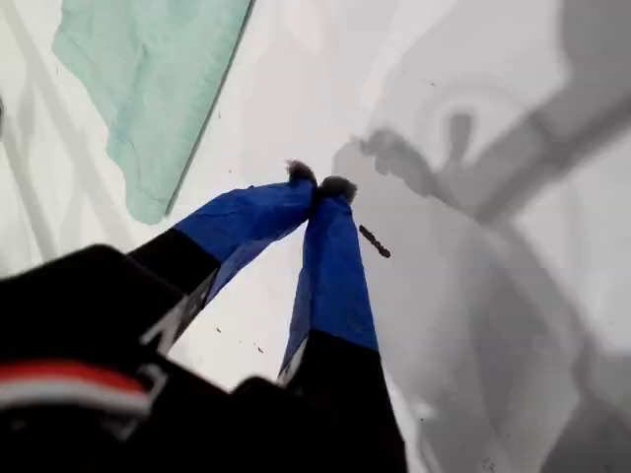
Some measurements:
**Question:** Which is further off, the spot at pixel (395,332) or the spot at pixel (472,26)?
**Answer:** spot at pixel (395,332)

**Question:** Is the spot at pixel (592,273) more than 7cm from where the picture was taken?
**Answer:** Yes

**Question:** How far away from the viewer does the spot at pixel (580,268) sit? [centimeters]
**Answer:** 13.7

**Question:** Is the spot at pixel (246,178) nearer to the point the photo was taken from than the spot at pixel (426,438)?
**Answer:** No

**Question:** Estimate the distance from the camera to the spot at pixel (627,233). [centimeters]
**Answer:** 12.6

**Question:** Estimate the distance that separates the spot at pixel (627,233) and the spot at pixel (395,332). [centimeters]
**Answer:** 9.0

